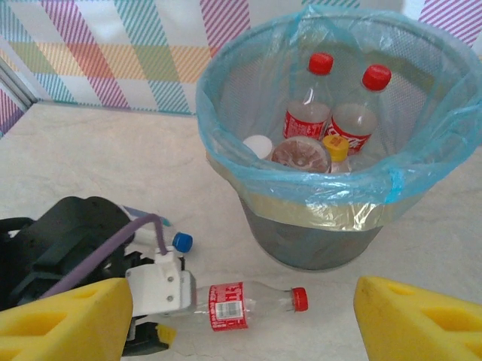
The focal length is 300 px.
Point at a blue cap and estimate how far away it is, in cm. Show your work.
Position in the image: (183, 241)
Endpoints: (173, 240), (191, 245)
Span in pixels = sqrt((191 - 173)^2 + (245 - 240)^2) = 19 px
Real span: about 3.1 cm
Distance = focal length * real span / span in pixels = 300 * 3.1 / 19 = 48.9 cm
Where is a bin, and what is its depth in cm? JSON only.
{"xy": [313, 221], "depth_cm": 23.8}
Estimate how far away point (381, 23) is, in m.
0.345
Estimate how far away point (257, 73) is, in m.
0.382
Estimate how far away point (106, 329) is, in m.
0.078
